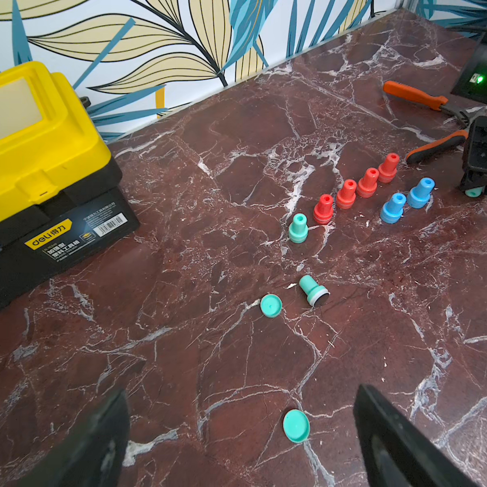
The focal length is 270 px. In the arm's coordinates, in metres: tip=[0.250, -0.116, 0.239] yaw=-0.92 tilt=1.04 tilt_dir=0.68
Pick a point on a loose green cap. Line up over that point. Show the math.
Loose green cap: pixel (296, 426)
Going straight down, the gripper lands at: (254, 418)
Offset right in the picture: about 0.043 m
Offset up in the picture: about -0.006 m
Picture right, in the arm's axes = (cos(yaw), sin(yaw)) = (cos(-0.92), sin(-0.92)) = (0.606, -0.796)
Picture up, in the arm's axes = (-sin(yaw), cos(yaw)) = (0.796, 0.606)
Move = offset right * picture right + offset up * picture up = 0.043 * (0.606, -0.796) + (-0.006) * (0.796, 0.606) = (0.021, -0.038) m
Goal = tip + move = (0.250, -0.116) + (0.021, -0.038) = (0.271, -0.154) m
Length of the move = sqrt(0.021^2 + (-0.038)^2) = 0.043 m
Lined up before the move (within 0.02 m)? 0.043 >= 0.02, so no
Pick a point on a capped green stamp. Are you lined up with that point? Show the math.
Capped green stamp: pixel (298, 228)
Going straight down, the gripper lands at: (254, 418)
Offset right in the picture: about 0.064 m
Offset up in the picture: about 0.203 m
Picture right, in the arm's axes = (cos(yaw), sin(yaw)) = (cos(-0.92), sin(-0.92)) = (0.606, -0.796)
Picture up, in the arm's axes = (-sin(yaw), cos(yaw)) = (0.796, 0.606)
Move = offset right * picture right + offset up * picture up = 0.064 * (0.606, -0.796) + 0.203 * (0.796, 0.606) = (0.200, 0.072) m
Goal = tip + move = (0.250, -0.116) + (0.200, 0.072) = (0.450, -0.044) m
Length of the move = sqrt(0.200^2 + 0.072^2) = 0.213 m
Lined up (within 0.02 m)? 0.213 >= 0.02, so no
